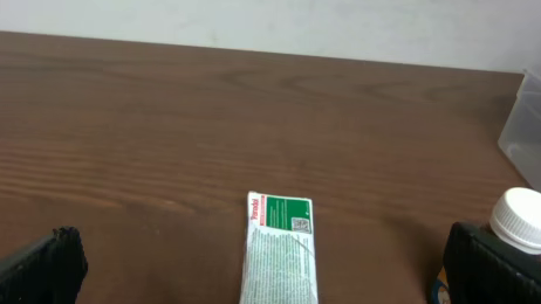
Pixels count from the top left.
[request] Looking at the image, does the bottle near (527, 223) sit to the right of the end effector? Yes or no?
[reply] yes
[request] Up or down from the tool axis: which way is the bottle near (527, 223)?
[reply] down
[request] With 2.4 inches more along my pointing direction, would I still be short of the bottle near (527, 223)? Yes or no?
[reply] yes
